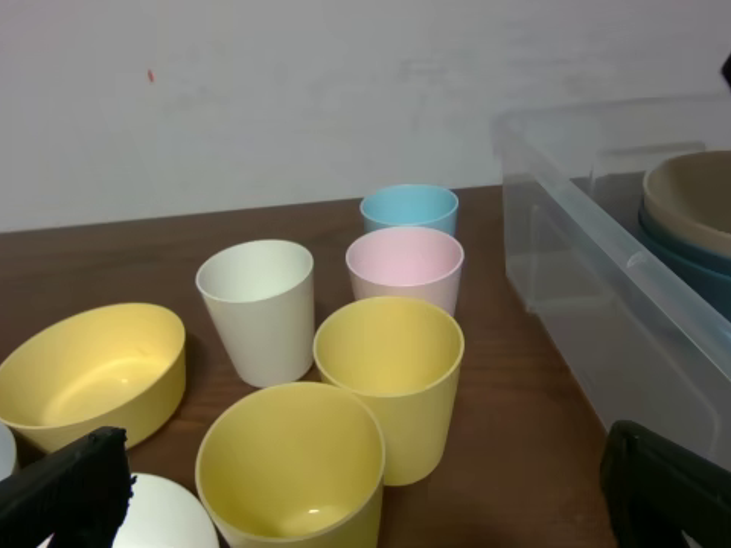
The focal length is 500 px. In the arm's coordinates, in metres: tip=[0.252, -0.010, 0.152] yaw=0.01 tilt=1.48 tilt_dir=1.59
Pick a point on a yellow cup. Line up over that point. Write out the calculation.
Yellow cup: at (390, 340)
Going straight down, the gripper lands: below the picture
Offset right in the picture ≈ 0.015 m
Offset up in the picture ≈ 0.166 m
Picture right, in the arm's axes = (cos(yaw), sin(yaw)) = (cos(0.01), sin(0.01)) = (1.000, 0.010)
Picture up, in the arm's axes = (-sin(yaw), cos(yaw)) = (-0.010, 1.000)
Move = offset right × picture right + offset up × picture up = 0.015 × (1.000, 0.010) + 0.166 × (-0.010, 1.000) = (0.013, 0.166) m
New position = tip + move = (0.252, -0.010) + (0.013, 0.166) = (0.265, 0.156) m
Length of the move = √(0.013² + 0.166²) = 0.167 m
Lined up to begin with (within 0.02 m)? 0.167 ≥ 0.02, so no
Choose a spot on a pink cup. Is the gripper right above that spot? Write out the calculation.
Pink cup: at (404, 259)
Going straight down, the gripper lands: below the picture
Offset right in the picture ≈ 0.029 m
Offset up in the picture ≈ 0.247 m
Picture right, in the arm's axes = (cos(yaw), sin(yaw)) = (cos(0.01), sin(0.01)) = (1.000, 0.010)
Picture up, in the arm's axes = (-sin(yaw), cos(yaw)) = (-0.010, 1.000)
Move = offset right × picture right + offset up × picture up = 0.029 × (1.000, 0.010) + 0.247 × (-0.010, 1.000) = (0.027, 0.247) m
New position = tip + move = (0.252, -0.010) + (0.027, 0.247) = (0.279, 0.237) m
Length of the move = √(0.027² + 0.247²) = 0.248 m
Lined up (within 0.02 m)? 0.248 ≥ 0.02, so no
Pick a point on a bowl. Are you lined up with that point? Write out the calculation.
Bowl: at (93, 375)
Going straight down, the gripper lands: below the picture
Offset right in the picture ≈ -0.208 m
Offset up in the picture ≈ 0.212 m
Picture right, in the arm's axes = (cos(yaw), sin(yaw)) = (cos(0.01), sin(0.01)) = (1.000, 0.010)
Picture up, in the arm's axes = (-sin(yaw), cos(yaw)) = (-0.010, 1.000)
Move = offset right × picture right + offset up × picture up = -0.208 × (1.000, 0.010) + 0.212 × (-0.010, 1.000) = (-0.210, 0.210) m
New position = tip + move = (0.252, -0.010) + (-0.210, 0.210) = (0.042, 0.200) m
Length of the move = √((-0.210)² + 0.210²) = 0.297 m
Lined up (within 0.02 m)? 0.297 ≥ 0.02, so no
